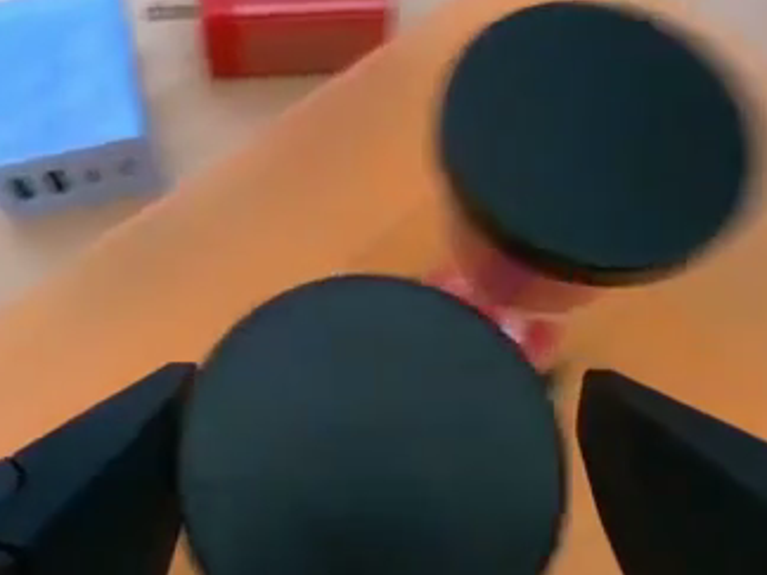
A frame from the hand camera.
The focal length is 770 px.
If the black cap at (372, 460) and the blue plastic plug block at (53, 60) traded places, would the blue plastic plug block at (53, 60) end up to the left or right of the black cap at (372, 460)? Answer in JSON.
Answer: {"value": "right"}
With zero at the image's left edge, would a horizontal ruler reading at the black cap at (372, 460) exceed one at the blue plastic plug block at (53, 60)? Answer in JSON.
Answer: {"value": "yes"}
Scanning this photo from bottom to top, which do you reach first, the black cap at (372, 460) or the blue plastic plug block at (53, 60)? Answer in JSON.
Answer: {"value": "the black cap"}
